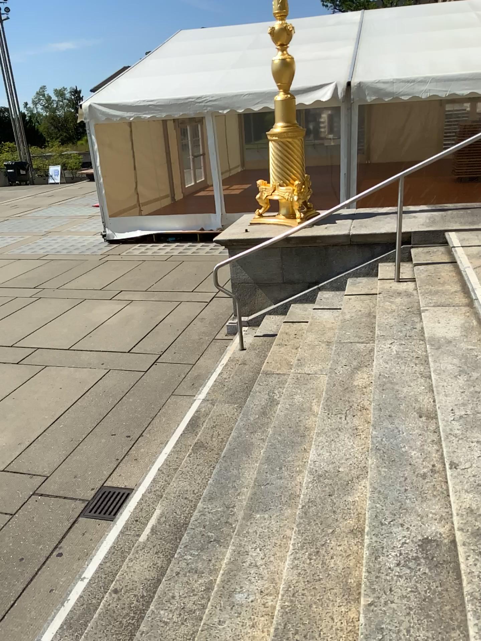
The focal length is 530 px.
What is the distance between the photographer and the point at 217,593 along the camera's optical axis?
2201mm

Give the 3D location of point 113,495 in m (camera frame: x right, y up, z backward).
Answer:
(-0.85, -1.23, -3.57)

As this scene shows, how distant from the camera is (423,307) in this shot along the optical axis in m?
3.96

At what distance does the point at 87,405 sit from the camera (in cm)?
476

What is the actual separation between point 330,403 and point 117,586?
1.56 m

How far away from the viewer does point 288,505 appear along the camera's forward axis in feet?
8.48

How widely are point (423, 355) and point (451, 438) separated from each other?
912 millimetres

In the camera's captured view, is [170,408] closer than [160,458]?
No

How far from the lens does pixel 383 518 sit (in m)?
2.09

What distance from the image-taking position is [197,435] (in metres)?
3.84

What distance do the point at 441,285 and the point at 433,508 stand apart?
2639 millimetres

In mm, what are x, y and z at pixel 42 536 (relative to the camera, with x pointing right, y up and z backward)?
(-1227, -1387, -3316)

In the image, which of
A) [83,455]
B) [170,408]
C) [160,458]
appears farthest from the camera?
[170,408]

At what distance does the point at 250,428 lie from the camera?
11.8 feet

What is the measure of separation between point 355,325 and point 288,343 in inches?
27.9

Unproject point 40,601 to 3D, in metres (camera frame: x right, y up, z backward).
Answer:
(-1.05, -1.52, -2.81)

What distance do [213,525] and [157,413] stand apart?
184cm

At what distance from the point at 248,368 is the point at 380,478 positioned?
96.1 inches

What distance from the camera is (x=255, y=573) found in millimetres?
2236

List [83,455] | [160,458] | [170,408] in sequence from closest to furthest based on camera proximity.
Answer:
[160,458]
[83,455]
[170,408]

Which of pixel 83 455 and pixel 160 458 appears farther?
pixel 83 455

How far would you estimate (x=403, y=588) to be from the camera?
70.1 inches

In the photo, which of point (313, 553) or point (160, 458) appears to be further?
point (160, 458)
